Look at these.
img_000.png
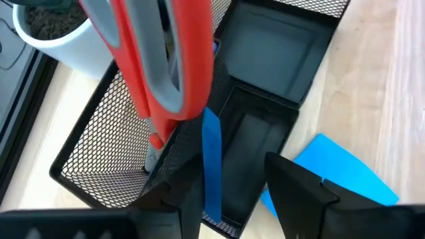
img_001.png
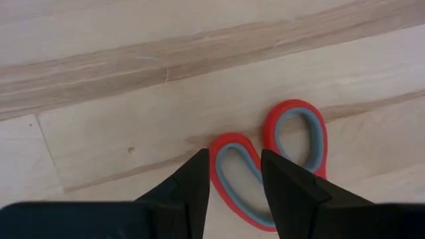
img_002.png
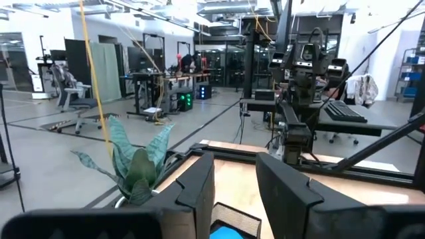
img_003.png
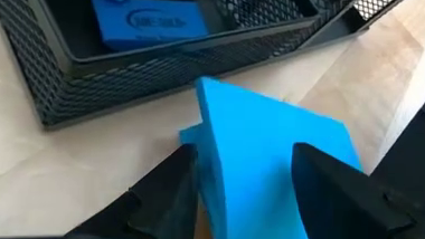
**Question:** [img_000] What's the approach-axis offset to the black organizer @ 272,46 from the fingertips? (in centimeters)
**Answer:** The black organizer @ 272,46 is 12 cm ahead.

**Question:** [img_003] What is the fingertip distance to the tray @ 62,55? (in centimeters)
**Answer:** Distance is 6 cm.

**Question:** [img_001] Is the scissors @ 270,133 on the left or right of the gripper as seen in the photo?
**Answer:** Right, no doubt.

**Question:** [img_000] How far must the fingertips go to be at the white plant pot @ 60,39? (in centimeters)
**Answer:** It measures 17 cm.

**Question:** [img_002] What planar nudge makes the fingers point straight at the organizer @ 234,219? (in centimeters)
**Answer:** Go 3 cm to the right and 28 cm down.

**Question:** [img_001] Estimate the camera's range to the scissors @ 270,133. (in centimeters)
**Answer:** It's roughly 13 cm from the lens.

